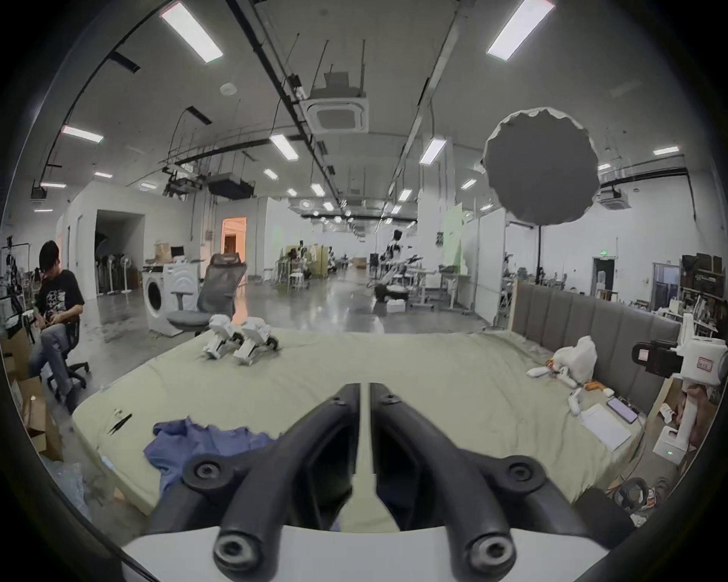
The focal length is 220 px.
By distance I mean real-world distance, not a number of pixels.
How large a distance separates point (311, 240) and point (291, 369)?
7.541 meters

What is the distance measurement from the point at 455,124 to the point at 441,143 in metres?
2.318

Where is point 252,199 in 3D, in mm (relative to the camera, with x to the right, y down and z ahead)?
(-3895, -3208, 6406)

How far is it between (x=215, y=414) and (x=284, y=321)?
8.894 ft

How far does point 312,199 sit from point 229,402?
8.063 metres

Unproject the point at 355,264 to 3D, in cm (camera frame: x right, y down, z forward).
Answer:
(-31.3, -97.0, 759.7)

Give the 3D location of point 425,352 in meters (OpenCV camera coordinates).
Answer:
(0.302, 0.300, 1.007)

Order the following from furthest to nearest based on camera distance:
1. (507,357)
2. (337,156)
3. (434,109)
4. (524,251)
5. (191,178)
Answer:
(524,251) → (337,156) → (191,178) → (434,109) → (507,357)

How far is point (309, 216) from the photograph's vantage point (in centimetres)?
765.9

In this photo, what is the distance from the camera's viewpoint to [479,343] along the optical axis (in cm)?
108.7

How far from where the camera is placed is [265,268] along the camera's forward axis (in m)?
6.597

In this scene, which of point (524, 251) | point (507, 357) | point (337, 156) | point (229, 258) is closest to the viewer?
point (507, 357)

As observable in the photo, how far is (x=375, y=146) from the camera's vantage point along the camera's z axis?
20.338ft

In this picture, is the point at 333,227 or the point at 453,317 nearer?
the point at 453,317

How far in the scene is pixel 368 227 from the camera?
768.3cm

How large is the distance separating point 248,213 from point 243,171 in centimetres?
159.1

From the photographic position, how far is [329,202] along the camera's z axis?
25.191ft

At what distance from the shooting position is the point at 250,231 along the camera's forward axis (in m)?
6.508

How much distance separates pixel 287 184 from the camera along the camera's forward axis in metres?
6.995

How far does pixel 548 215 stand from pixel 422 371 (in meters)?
1.346

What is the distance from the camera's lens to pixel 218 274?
6.169ft

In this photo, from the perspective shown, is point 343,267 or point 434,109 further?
point 343,267

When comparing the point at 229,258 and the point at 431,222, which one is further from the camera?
the point at 431,222
